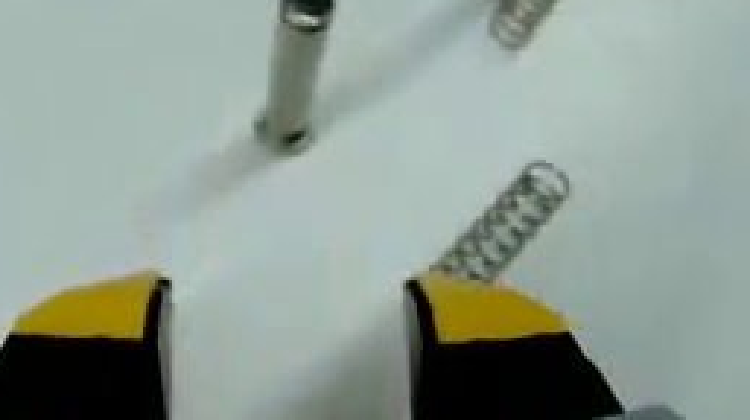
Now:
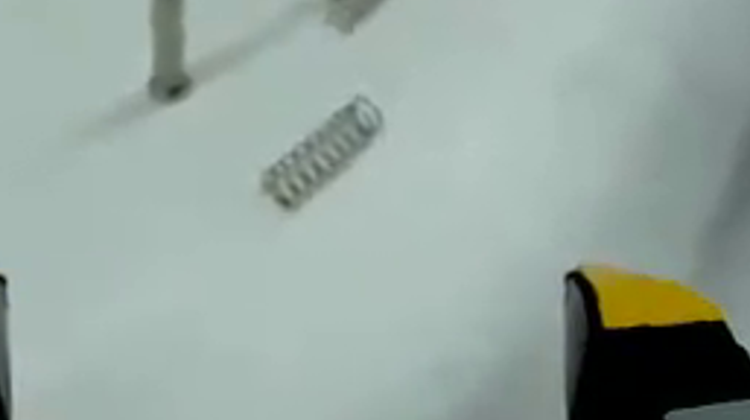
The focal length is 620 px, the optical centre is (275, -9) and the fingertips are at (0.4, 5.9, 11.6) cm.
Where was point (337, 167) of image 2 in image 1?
[521, 243]
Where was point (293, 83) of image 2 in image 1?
[451, 125]
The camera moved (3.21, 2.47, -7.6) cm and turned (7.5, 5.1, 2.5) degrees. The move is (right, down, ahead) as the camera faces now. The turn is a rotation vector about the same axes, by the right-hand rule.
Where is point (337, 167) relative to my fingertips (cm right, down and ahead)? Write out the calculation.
Match in image 1: (521, 243)
Lens distortion: too large to triangulate
Depth by eye: about 22.3 cm
Right of the camera: about 2.3 cm
Down from the camera: about 6.5 cm
From the fingertips = (right, down, depth) - fingertips = (2.3, 6.5, 22.3) - (0.4, 5.9, 11.6) = (1.9, 0.6, 10.7) cm
Would the fingertips close on that exact spot? no
